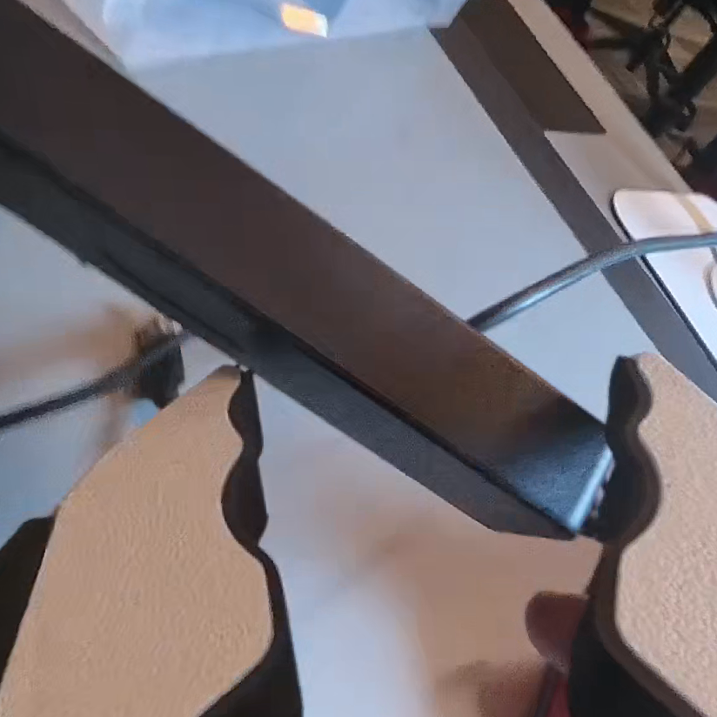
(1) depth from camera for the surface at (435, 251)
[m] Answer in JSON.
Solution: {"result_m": 0.346}
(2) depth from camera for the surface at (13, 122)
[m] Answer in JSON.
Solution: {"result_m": 0.106}
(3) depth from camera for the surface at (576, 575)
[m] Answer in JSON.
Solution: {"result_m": 0.266}
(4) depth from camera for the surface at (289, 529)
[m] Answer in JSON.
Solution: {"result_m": 0.225}
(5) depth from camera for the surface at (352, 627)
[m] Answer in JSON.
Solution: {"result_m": 0.214}
